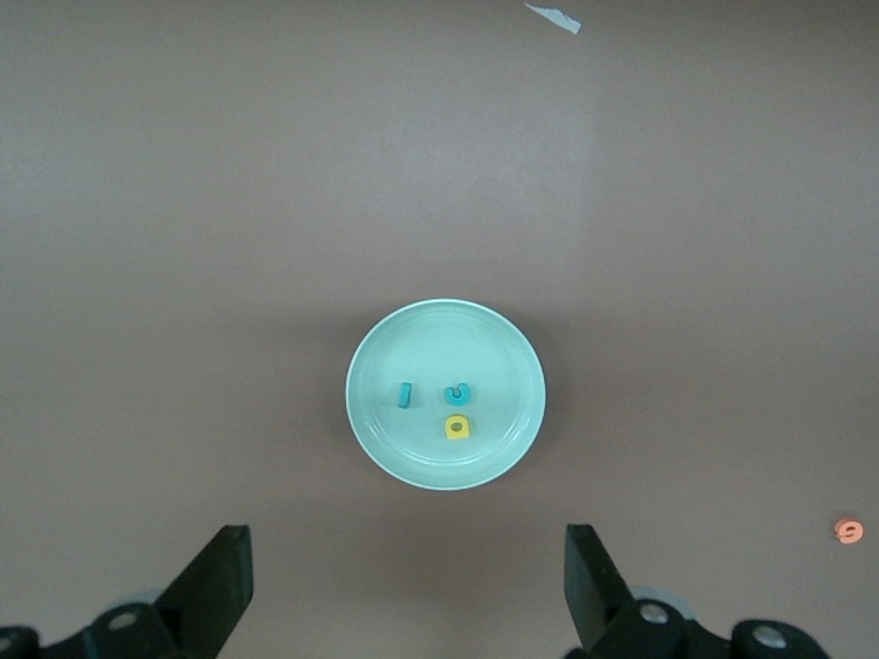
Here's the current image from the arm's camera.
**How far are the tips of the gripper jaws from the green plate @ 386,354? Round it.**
The gap between the jaw tips and the green plate @ 386,354 is about 0.38m.

